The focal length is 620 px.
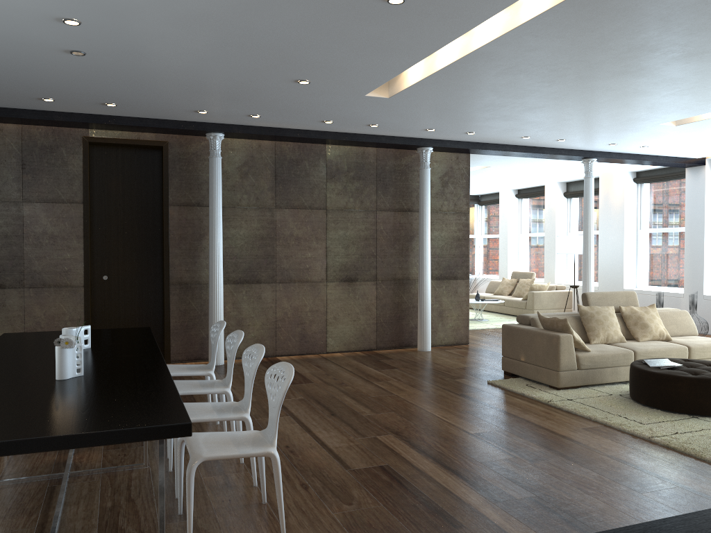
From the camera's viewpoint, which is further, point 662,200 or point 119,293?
point 662,200

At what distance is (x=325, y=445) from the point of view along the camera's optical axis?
4568 millimetres

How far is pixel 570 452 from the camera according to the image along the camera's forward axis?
440 cm

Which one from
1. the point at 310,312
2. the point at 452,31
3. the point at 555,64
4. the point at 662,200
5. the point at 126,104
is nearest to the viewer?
the point at 452,31

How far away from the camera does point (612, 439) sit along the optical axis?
4703mm

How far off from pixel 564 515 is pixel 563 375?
121 inches

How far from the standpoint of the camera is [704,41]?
456cm

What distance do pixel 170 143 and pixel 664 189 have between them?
30.0 ft

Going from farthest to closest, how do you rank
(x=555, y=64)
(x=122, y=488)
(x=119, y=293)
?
(x=119, y=293), (x=555, y=64), (x=122, y=488)

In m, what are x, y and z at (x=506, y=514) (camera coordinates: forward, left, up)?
(3.37, -0.83, -1.36)

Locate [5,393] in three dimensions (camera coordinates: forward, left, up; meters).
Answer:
(3.07, 1.74, -0.64)

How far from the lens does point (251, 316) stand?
8168 mm

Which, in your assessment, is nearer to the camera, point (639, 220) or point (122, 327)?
point (122, 327)

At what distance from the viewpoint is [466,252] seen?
30.7 ft

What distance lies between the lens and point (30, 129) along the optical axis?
718cm

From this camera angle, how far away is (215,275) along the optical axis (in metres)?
7.69

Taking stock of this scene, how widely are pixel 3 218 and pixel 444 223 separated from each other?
5787 mm

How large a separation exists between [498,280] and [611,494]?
1158cm

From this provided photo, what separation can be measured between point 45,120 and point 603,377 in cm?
669

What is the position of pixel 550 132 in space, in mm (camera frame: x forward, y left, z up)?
(8152, -2588, 1770)

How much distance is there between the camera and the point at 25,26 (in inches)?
167

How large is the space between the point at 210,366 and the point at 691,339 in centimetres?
554

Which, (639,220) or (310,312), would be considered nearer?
(310,312)
